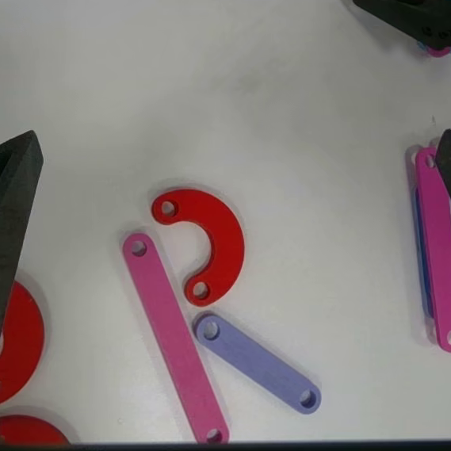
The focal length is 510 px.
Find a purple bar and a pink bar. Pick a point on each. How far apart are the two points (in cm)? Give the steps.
Purple bar: pixel (255, 364), depth ≈ 29.5 cm
Pink bar: pixel (174, 338), depth ≈ 28.5 cm
Offset across the image ≈ 5.0 cm
Depth offset = 29.5 - 28.5 = 1.0 cm
Straight-line distance = sqrt(offset across the image^2 + depth offset^2) = sqrt(5.0^2 + 1.0^2) = 5.1 cm
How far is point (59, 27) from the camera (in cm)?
30.3
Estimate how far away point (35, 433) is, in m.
0.263
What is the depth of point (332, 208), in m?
0.325
